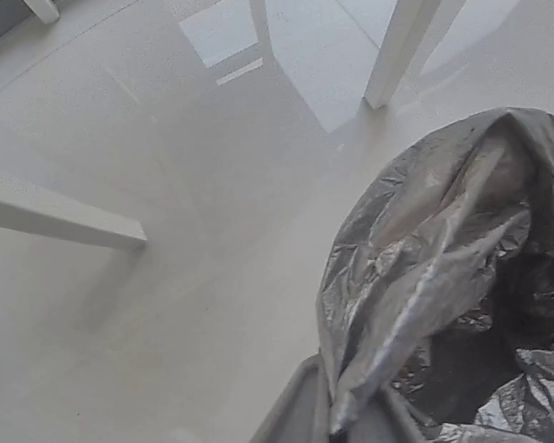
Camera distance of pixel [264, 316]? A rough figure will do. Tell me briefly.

The camera sees pixel [264, 316] at a depth of 41 centimeters.

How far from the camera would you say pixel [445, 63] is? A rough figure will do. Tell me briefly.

From where the picture was taken, pixel [445, 63] is about 44 centimeters away.

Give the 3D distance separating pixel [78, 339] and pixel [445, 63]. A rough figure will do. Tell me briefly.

Measured in 3D, the distance from pixel [78, 339] to pixel [445, 63] is 58 centimeters.

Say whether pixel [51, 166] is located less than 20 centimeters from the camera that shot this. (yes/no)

no

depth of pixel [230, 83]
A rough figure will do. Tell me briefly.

The distance from the camera to pixel [230, 83] is 44 centimeters.

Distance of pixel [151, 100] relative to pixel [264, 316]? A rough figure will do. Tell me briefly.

In the real scene, pixel [264, 316] and pixel [151, 100] are separated by 29 centimeters, point to point.

